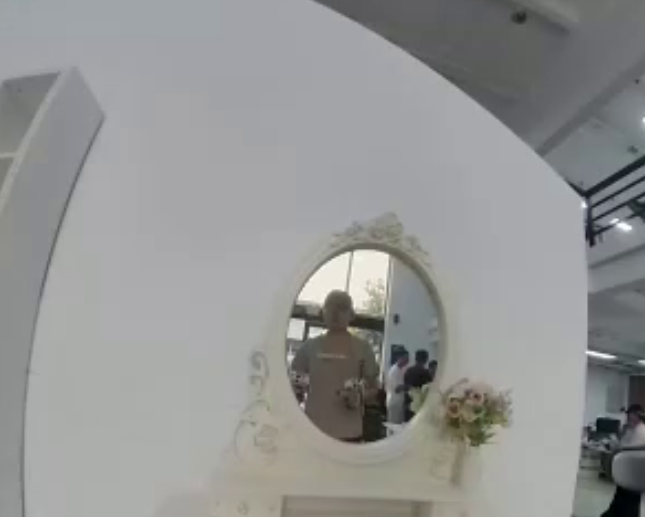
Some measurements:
how far away is pixel (332, 321) from the camera in this shot
Round it.
=> It's about 94 centimetres away.
What distance separates pixel (471, 321) from the camera? Round it.
=> 95 centimetres, roughly.
How far does pixel (149, 330) lie from the point of view of this shot? Round it.
=> Approximately 86 centimetres.
Who's closer to the camera, pixel (67, 275) or pixel (531, 239)?
=> Pixel (67, 275), by the look of it.
Which is farther out, pixel (571, 301) or pixel (608, 206)?
=> pixel (608, 206)
